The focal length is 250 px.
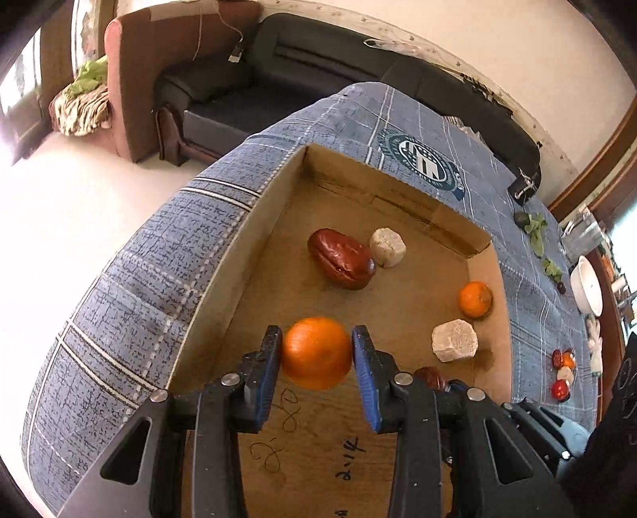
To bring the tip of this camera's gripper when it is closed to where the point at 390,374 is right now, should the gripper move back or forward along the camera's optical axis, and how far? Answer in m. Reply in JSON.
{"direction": "back", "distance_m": 0.050}

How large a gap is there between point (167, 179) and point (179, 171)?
3.34 inches

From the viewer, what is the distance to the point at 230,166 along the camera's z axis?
0.190 m

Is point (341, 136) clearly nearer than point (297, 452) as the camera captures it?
No

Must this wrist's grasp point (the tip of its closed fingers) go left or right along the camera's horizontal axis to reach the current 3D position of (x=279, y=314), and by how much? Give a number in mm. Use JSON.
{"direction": "left", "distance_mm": 22}

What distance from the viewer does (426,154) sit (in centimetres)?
32.9

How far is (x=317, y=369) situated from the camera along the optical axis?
0.099m

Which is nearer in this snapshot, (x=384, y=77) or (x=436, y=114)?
(x=436, y=114)

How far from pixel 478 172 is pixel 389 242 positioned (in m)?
0.375

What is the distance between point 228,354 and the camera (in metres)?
0.121

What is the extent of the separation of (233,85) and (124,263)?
1.273 m

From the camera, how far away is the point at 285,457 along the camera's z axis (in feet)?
0.334

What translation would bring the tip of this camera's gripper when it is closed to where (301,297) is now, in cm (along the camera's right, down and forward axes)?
(-1.0, -1.7, 2.0)

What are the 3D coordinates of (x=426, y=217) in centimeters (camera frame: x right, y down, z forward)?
(10.0, -4.7, 20.7)

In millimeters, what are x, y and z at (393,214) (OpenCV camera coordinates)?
(69, -48, 210)

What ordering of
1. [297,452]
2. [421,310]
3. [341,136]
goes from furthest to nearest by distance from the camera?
[341,136], [421,310], [297,452]

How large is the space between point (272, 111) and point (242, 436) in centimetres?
115.1

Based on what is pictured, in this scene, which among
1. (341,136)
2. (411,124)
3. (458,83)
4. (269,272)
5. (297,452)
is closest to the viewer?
(297,452)

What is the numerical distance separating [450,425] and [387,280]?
4.90 inches

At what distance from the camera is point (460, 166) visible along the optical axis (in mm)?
356

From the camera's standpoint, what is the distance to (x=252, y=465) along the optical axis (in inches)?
3.73

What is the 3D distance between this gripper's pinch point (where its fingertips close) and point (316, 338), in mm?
28

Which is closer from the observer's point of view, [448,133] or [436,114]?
[448,133]

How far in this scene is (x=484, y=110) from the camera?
2.762ft

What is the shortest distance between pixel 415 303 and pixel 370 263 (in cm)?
5.7

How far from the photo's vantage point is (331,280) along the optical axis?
156 mm

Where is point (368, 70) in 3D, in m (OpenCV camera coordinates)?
(0.254, -0.989, 0.913)
